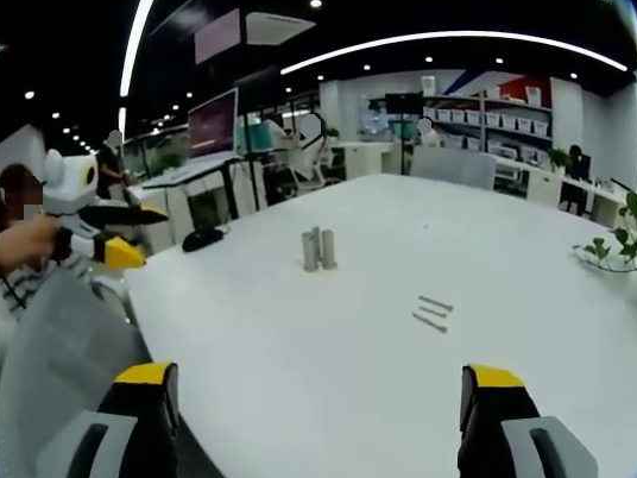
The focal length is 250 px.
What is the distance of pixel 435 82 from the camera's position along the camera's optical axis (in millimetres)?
4237

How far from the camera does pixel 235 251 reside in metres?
0.52

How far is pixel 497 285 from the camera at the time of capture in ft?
1.08

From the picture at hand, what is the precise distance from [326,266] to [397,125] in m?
4.04

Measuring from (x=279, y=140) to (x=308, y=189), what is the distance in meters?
0.78

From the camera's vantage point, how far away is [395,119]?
430.7 cm

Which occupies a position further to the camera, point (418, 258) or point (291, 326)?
point (418, 258)

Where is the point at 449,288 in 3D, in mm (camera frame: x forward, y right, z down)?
(342, 201, 72)

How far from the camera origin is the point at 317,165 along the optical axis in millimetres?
2538

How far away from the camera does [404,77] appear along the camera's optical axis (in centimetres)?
457.7

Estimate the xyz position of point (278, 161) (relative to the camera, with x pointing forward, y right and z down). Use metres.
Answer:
(2.555, -0.414, -0.827)

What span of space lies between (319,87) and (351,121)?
48.86 inches

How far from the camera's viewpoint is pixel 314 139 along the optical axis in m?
2.38

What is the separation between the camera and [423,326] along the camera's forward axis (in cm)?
27.9

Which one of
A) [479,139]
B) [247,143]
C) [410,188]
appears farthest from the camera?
[479,139]

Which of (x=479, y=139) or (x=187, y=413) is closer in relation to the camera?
(x=187, y=413)

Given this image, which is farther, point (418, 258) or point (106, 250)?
point (418, 258)

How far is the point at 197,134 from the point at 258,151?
3.747 feet

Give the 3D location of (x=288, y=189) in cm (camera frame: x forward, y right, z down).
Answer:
(258.7, -31.3, -51.7)

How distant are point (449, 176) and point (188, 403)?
1222mm

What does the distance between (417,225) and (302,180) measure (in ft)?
6.92

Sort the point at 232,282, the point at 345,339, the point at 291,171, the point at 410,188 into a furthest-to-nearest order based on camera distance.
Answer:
the point at 291,171 → the point at 410,188 → the point at 232,282 → the point at 345,339

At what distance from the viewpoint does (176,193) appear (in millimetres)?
1853
